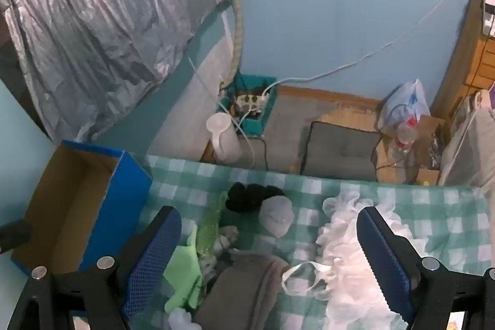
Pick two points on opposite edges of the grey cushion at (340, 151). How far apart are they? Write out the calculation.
Real span: about 30.0 cm
Edges: (306, 147), (377, 157)
Span in the image = sqrt((377 - 306)^2 + (157 - 147)^2) = 72 px
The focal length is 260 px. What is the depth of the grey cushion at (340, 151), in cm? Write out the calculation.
Distance from the camera = focal length * real span / span in the image = 260 * 30.0 / 72 = 108.3 cm
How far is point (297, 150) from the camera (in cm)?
134.2
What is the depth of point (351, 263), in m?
0.277
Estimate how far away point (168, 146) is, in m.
1.030
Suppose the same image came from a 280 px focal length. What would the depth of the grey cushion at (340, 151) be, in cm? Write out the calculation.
Distance from the camera = focal length * real span / span in the image = 280 * 30.0 / 72 = 116.7 cm
